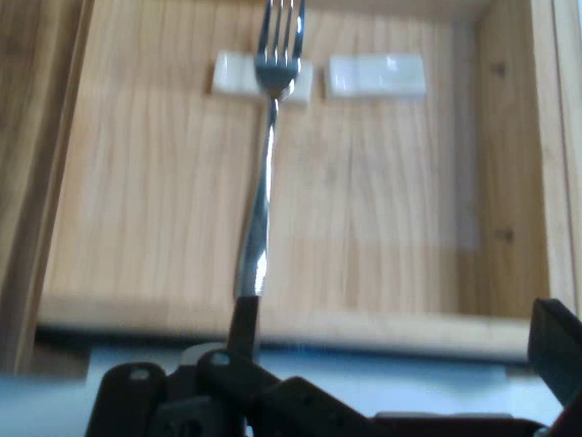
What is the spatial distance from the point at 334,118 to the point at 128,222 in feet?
0.564

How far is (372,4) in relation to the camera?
0.489 metres

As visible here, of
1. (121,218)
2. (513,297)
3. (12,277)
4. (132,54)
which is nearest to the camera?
(12,277)

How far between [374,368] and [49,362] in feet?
0.720

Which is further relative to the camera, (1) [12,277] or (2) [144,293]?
(2) [144,293]

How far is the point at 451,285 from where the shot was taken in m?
0.442

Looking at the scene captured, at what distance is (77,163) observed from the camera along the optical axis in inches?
17.44

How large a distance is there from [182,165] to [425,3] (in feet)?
0.750

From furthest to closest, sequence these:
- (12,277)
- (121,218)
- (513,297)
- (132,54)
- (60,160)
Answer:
1. (132,54)
2. (121,218)
3. (513,297)
4. (60,160)
5. (12,277)

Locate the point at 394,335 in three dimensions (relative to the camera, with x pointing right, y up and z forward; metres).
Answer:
(0.056, -0.064, 0.336)

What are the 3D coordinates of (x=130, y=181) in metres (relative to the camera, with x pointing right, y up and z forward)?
(-0.116, 0.026, 0.442)

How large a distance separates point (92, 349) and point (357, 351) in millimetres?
183

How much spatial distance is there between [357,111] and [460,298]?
15.9 centimetres

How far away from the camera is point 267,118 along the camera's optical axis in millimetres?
463

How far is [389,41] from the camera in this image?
19.50 inches

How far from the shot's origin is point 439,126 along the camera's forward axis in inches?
18.76

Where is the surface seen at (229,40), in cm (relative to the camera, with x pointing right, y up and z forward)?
(-4.8, 14.0, 48.2)

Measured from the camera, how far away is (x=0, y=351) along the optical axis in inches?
12.10

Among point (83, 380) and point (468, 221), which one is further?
point (468, 221)

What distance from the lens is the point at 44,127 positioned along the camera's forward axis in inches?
13.16

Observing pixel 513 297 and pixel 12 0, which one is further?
pixel 513 297

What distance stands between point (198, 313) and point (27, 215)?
10.3cm

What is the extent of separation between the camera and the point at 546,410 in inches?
17.65
